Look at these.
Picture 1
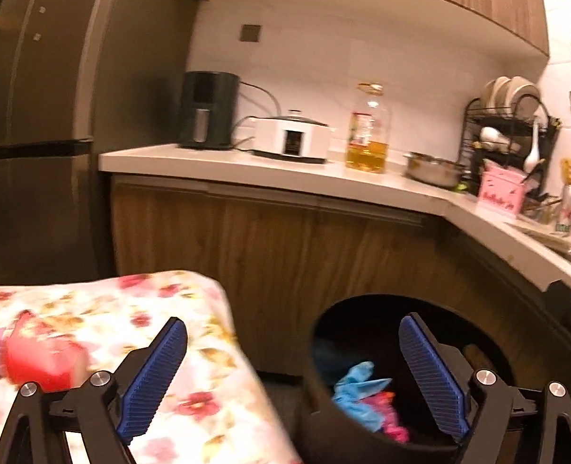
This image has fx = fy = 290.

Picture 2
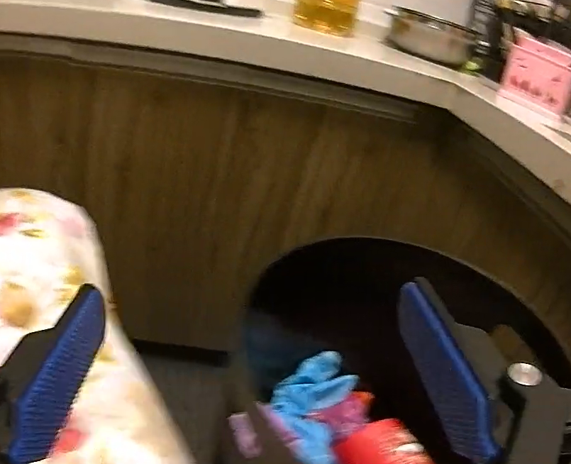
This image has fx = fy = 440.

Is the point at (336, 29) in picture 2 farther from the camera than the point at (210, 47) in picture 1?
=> No
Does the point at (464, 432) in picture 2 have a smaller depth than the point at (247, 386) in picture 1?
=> Yes
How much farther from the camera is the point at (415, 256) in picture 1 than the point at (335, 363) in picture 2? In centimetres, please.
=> 39.1 centimetres
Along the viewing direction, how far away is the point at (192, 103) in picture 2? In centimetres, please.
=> Approx. 65.3 centimetres
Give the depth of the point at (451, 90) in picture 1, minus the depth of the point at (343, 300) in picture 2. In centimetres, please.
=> 74.8 centimetres
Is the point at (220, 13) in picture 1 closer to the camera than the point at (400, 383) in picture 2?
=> No
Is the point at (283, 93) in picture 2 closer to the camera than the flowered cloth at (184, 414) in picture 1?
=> No
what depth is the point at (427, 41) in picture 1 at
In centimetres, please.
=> Approx. 101.5 centimetres
